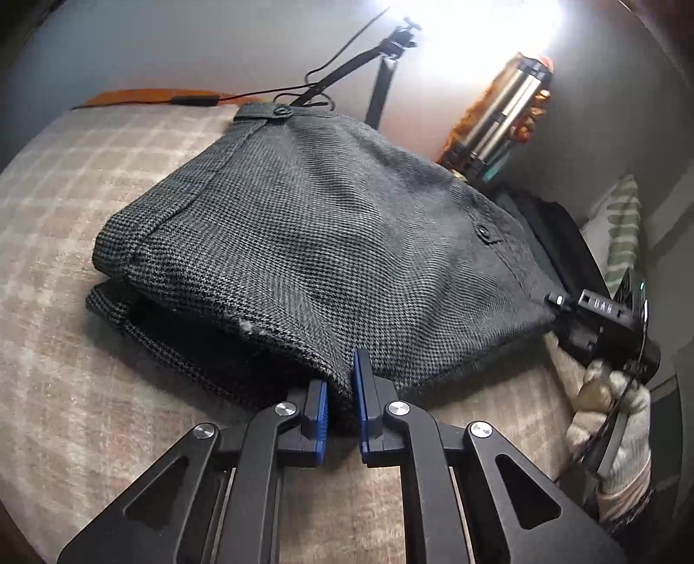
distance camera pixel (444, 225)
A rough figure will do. The depth of pixel (444, 225) is 22 cm.
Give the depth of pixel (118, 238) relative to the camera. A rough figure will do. The camera sees pixel (118, 238) at a depth of 9 cm.
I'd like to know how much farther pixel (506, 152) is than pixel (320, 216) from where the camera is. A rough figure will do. Depth-wise, pixel (506, 152) exceeds pixel (320, 216) by 19 cm.
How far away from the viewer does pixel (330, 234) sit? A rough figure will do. Along the camera's viewing axis, pixel (330, 234) is 15 cm out.
